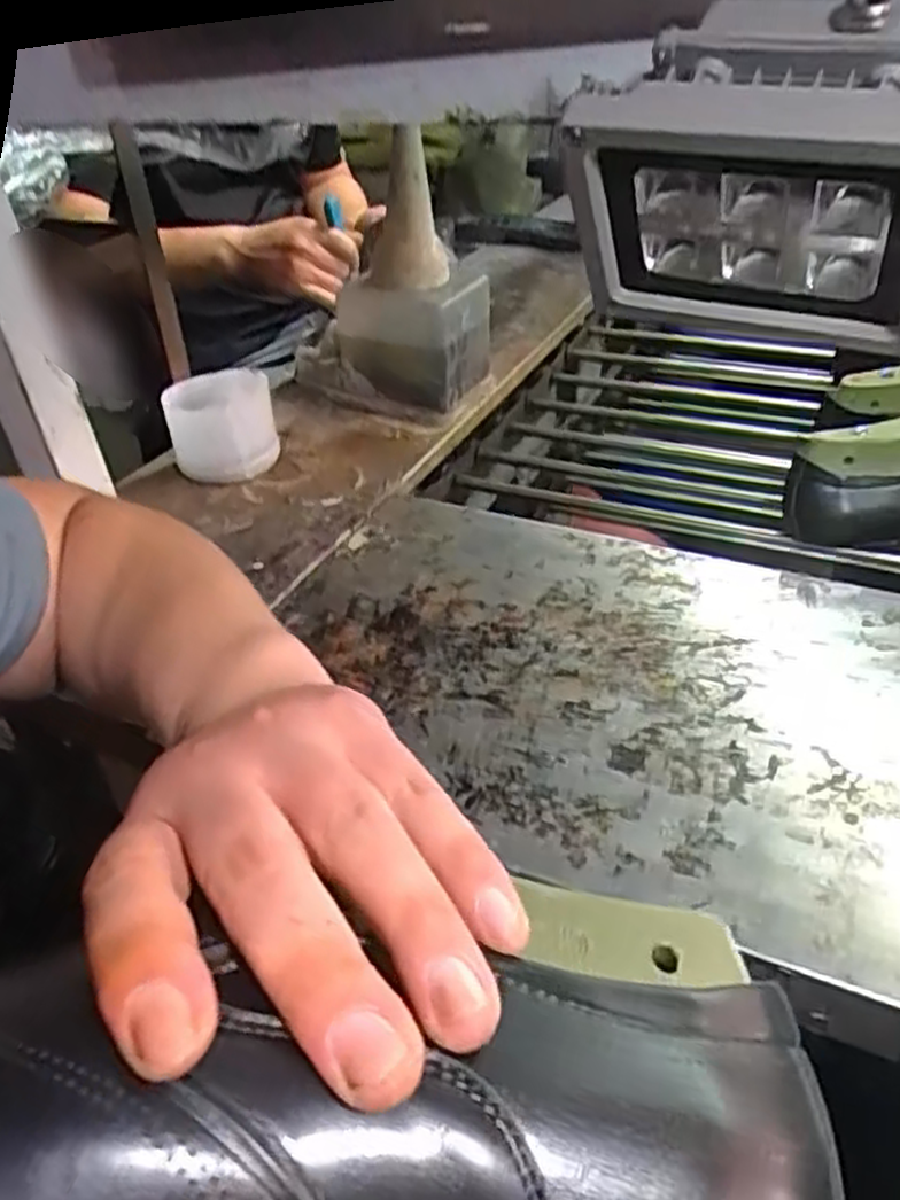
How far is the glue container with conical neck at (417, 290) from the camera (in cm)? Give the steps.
Endpoints: (419, 128), (344, 361)
Real size ≈ 22.5 cm
Apparent size = √((419 − 344)² + (361 − 128)²) = 245 px
Focal length ≈ 880 px
Depth = focal length × real size / apparent size = 880 × 22.5 / 245 = 80.8 cm
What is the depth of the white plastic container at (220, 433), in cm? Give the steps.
Endpoints: (210, 373), (232, 483)
Real size ≈ 9.8 cm
Apparent size = √((232 − 210)² + (483 − 373)²) = 112 px
Depth = focal length × real size / apparent size = 880 × 9.8 / 112 = 77.0 cm
